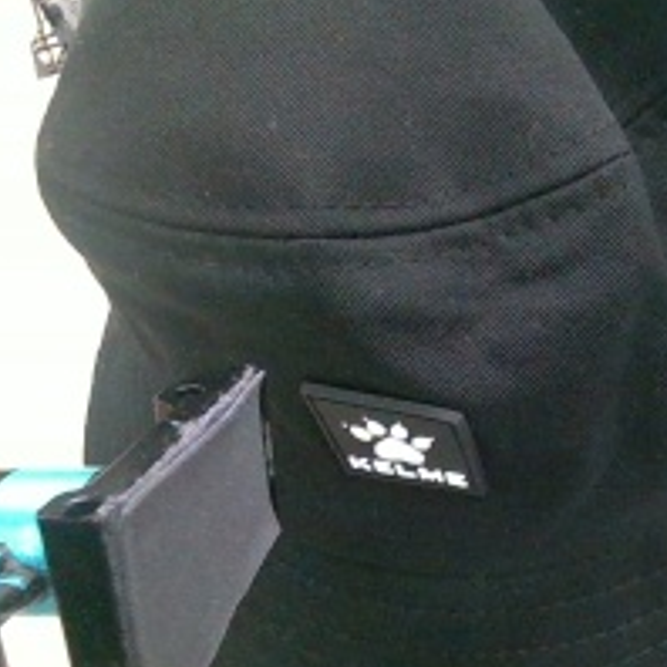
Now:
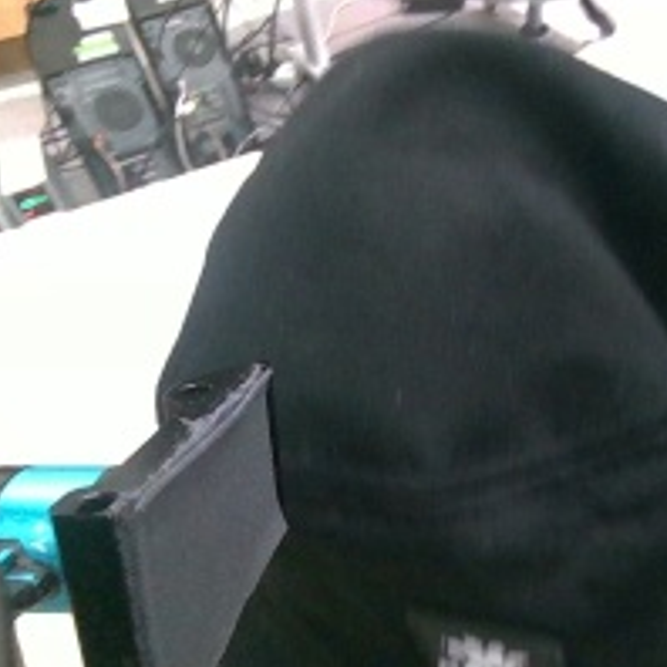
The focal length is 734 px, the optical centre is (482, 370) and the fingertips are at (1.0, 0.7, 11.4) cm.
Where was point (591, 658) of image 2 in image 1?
[502, 439]
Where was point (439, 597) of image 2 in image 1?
[335, 375]
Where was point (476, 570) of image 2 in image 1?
[374, 328]
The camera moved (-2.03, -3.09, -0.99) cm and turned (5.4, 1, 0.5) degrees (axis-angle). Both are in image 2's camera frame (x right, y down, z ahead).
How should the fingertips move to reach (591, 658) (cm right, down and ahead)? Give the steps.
Match in image 1: (502, 439)
Lens distortion: small
Corrected for the turn = (502, 439) rotated by (-5.4, -1, -0.5) degrees = (490, 509)
Disparity in y = 509 − 658 = -149 px
Pixels from centre = 509 − 370 = 139 px
Depth = (focal length × move down − pixels from centre × move ahead) ÷ disparity = (734 × (-3.09) − 139 × (-0.99)) ÷ (-149) = (-2268.06 − (-137.61)) ÷ (-149) = -2130.45 ÷ (-149) = 14.3 cm
Right of the camera = (x − centre x) × depth ÷ focal length = (591 − 482) × 14.3 ÷ 734 = 2.1 cm
Down from the camera = (y − centre y) × depth ÷ focal length = (658 − 370) × 14.3 ÷ 734 = 5.6 cm
From the fingertips = (right, down, depth) − fingertips = (2.1, 5.6, 14.3) − (1.0, 0.7, 11.4) = (1.1, 4.9, 2.9) cm
Would the fingertips close on that exact spot? no
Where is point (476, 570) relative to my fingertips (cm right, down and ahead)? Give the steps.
Match in image 1: (374, 328)
Lens distortion: small
Corrected for the turn = (374, 328) rotated by (-5.4, -1, -0.5) degrees = (361, 398)
Disparity in y = 398 − 570 = -172 px
Pixels from centre = 398 − 370 = 28 px
Depth = (focal length × move down − pixels from centre × move ahead) ÷ disparity = (734 × (-3.09) − 28 × (-0.99)) ÷ (-172) = (-2268.06 − (-27.72)) ÷ (-172) = -2240.34 ÷ (-172) = 13.0 cm
Right of the camera = (x − centre x) × depth ÷ focal length = (476 − 482) × 13.0 ÷ 734 = -0.1 cm
Down from the camera = (y − centre y) × depth ÷ focal length = (570 − 370) × 13.0 ÷ 734 = 3.5 cm
From the fingertips = (right, down, depth) − fingertips = (-0.1, 3.5, 13.0) − (1.0, 0.7, 11.4) = (-1.1, 2.8, 1.6) cm
Would the fingertips close on that exact spot? no
